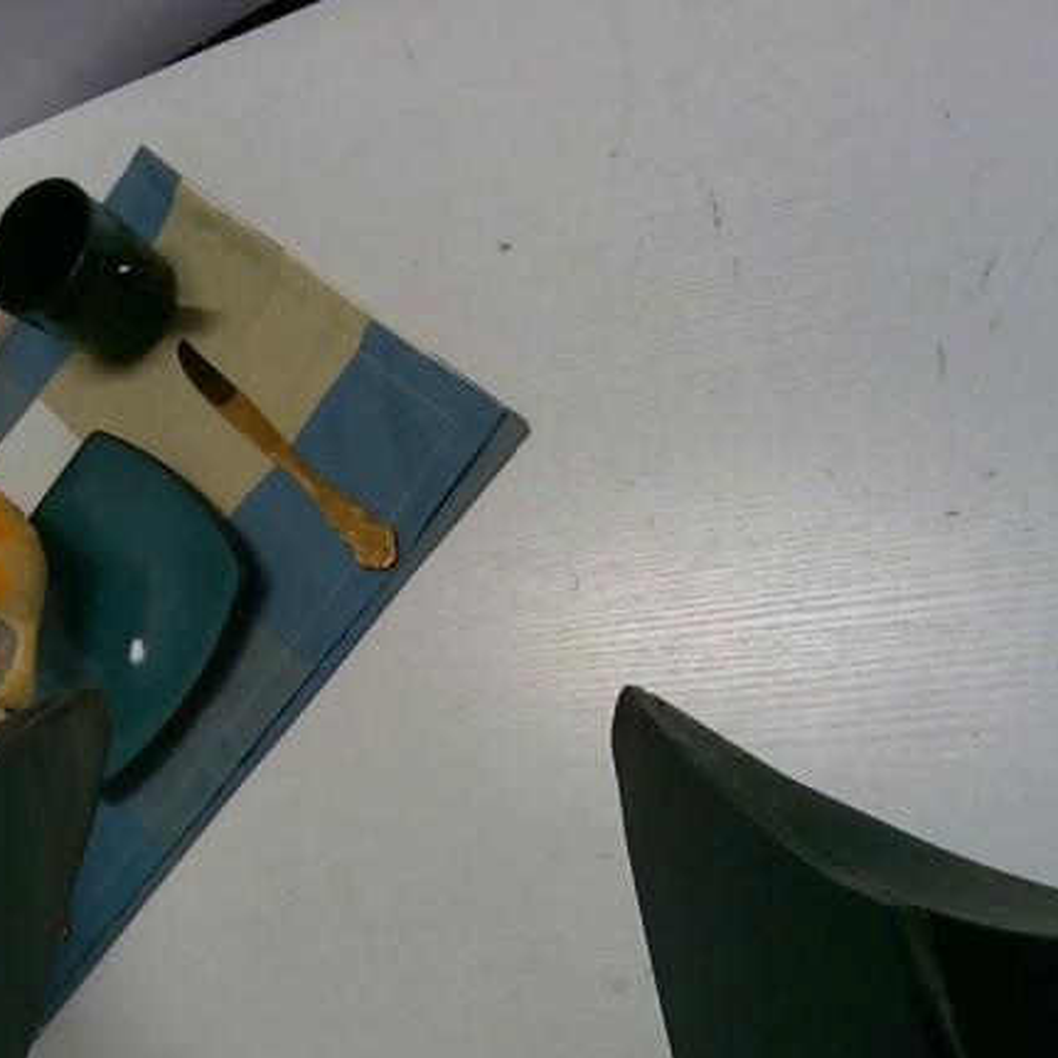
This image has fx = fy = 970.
Question: What does the dark cup measure across (centimeters)?
Answer: 7.8cm.

Question: Looking at this photo, what's the depth of the dark cup (centimeters)?
Answer: 57.6cm.

